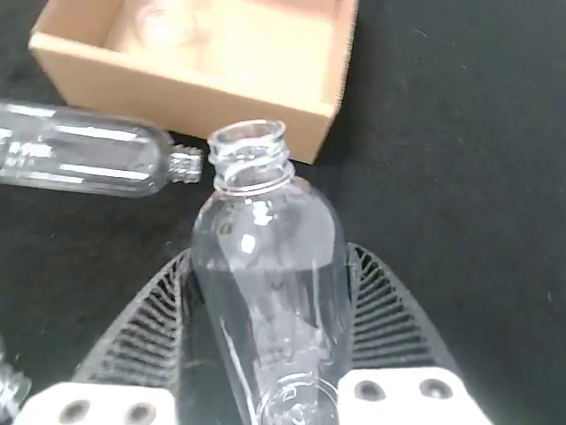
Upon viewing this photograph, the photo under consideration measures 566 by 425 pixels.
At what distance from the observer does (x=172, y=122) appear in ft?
0.793

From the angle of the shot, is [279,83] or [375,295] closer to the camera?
[375,295]

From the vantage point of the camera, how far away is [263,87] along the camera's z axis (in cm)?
27.0

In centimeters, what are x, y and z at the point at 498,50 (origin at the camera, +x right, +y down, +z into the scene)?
(16.7, -11.8, 30.5)

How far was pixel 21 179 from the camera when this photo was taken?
0.700ft

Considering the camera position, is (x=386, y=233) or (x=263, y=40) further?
(x=263, y=40)

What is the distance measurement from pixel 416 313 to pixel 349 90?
0.208 meters

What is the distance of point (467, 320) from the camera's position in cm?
22.2

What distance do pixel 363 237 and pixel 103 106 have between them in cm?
17.2

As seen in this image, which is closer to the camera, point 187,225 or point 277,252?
point 277,252

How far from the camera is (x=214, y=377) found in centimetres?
18.4

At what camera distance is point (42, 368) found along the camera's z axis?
19.2cm

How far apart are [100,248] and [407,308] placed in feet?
0.570

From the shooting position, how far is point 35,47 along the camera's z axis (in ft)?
0.657

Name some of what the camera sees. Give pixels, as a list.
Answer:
- uncapped bottle (256, 173)

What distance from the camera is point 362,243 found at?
23.3cm

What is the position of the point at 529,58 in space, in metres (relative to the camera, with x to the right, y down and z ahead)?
(0.191, -0.113, 0.305)

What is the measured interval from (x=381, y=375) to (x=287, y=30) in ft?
0.870
